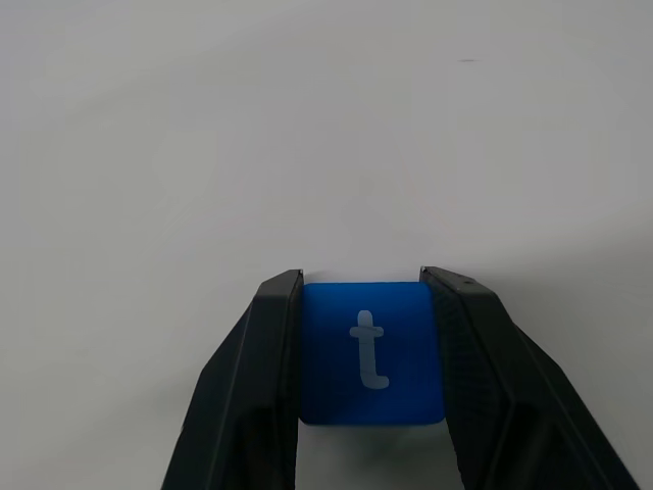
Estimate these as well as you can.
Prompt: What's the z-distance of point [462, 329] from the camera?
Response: 71mm

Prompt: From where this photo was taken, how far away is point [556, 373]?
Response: 63mm

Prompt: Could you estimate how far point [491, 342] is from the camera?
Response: 65mm

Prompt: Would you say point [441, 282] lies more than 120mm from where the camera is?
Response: no

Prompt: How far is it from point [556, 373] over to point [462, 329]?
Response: 16mm

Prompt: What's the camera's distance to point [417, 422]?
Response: 83mm

